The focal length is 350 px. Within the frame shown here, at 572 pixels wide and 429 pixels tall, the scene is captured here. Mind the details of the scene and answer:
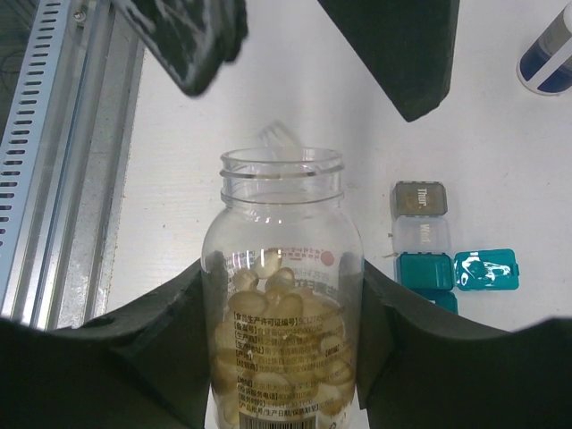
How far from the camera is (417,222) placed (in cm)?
26.8

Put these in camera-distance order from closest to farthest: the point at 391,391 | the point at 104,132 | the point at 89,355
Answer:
the point at 89,355 → the point at 391,391 → the point at 104,132

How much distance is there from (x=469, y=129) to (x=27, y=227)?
1.328 feet

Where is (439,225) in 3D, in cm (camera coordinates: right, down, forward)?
(11.7, 0.7, 26.6)

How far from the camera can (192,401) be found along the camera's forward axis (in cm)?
9.9

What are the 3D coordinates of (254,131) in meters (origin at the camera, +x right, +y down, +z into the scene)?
(-0.030, -0.078, 0.319)

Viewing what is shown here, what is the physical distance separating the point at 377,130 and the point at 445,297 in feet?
0.505

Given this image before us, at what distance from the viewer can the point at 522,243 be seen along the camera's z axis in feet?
0.928

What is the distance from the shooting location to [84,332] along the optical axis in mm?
65

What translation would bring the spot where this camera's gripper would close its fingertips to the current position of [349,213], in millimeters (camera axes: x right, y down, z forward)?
(54, -21, 146)

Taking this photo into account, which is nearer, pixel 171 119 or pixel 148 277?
pixel 148 277

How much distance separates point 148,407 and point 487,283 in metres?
0.241

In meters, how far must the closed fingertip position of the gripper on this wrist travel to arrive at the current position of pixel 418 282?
0.150

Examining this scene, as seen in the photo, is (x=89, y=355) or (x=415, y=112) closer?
(x=89, y=355)

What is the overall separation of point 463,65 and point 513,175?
0.386 feet

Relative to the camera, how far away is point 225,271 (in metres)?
0.092

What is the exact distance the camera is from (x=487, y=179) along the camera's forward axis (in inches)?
11.78

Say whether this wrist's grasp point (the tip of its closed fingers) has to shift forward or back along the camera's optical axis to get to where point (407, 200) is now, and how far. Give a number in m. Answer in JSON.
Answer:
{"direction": "forward", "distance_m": 0.124}

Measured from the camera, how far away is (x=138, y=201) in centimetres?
30.4

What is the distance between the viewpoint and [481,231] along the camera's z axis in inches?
11.29

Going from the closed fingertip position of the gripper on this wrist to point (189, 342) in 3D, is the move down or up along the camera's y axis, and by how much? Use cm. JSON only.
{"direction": "down", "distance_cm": 1.7}

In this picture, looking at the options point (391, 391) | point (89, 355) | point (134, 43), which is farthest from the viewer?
point (134, 43)

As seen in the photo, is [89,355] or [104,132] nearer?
[89,355]

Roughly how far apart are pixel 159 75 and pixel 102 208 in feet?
0.464

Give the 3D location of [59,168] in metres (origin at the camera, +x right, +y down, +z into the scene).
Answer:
(-0.211, -0.045, 0.319)

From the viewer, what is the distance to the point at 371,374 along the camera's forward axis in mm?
101

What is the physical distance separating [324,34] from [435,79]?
0.889ft
